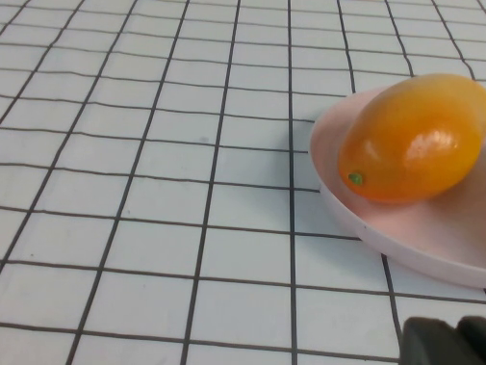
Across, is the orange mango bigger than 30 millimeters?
yes
